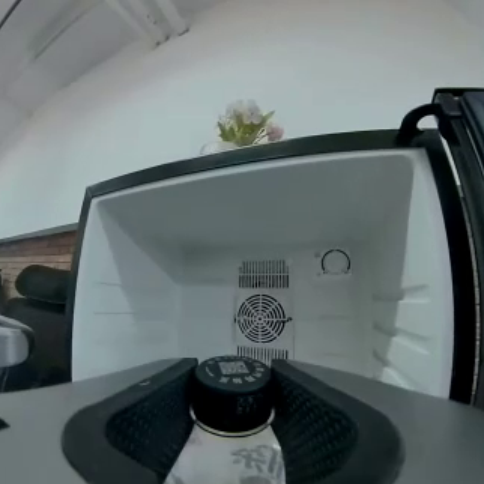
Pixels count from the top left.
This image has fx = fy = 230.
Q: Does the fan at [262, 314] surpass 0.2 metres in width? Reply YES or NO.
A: NO.
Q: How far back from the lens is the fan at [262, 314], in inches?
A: ~14.5 inches.
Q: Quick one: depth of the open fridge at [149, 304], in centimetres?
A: ~36.3 centimetres.
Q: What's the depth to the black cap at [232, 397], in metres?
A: ~0.082 metres.
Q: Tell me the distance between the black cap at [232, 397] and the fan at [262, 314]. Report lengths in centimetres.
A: ~29.4 centimetres.
